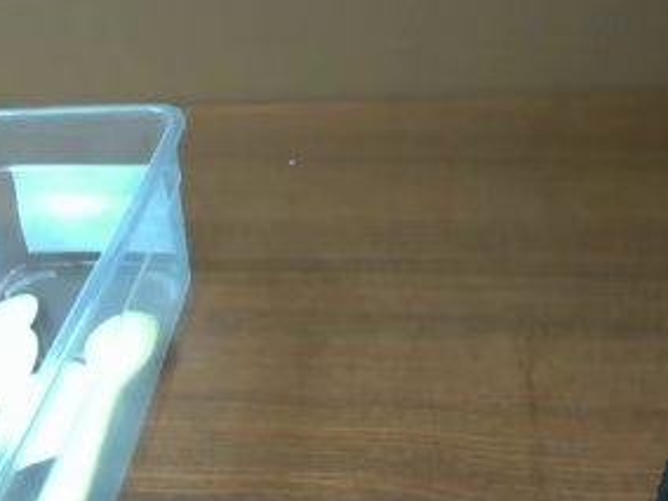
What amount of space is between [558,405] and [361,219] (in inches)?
6.87

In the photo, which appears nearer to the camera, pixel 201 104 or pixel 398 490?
pixel 398 490

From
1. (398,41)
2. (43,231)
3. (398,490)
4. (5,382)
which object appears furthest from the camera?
(398,41)

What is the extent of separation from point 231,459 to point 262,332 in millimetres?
81

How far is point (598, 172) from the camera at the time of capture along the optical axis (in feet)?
1.657

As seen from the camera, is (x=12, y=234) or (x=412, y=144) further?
(x=412, y=144)

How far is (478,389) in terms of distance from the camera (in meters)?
0.352

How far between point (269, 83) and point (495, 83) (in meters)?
0.181

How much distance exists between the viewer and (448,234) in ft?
1.490

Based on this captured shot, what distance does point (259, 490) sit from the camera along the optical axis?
31.1 cm

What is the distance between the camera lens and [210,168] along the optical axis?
535 millimetres

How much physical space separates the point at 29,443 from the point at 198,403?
127mm

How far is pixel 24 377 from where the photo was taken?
0.359 m

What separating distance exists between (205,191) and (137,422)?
209 millimetres

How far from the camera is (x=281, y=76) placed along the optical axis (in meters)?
0.613

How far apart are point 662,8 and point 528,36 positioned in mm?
97

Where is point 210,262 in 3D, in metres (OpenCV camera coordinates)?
(-0.073, 0.007, 0.442)

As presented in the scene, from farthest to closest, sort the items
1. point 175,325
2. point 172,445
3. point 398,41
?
point 398,41
point 175,325
point 172,445

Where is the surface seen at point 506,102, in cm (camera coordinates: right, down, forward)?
(13.3, -11.5, 59.7)

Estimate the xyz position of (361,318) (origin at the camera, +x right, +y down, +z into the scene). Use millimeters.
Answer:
(13, 34, 395)

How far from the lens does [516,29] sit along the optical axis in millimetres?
583

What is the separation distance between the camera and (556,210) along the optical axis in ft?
1.543

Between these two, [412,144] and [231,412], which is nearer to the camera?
[231,412]
